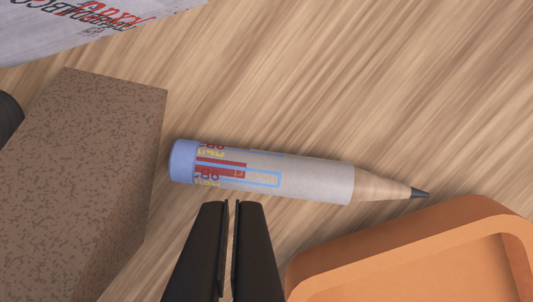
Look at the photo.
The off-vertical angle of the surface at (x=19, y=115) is 0 deg.
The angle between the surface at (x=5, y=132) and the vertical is 0 deg.
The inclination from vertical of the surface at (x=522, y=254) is 0 deg.
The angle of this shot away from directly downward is 12 deg.
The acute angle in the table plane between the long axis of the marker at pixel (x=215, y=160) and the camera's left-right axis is 8 deg.
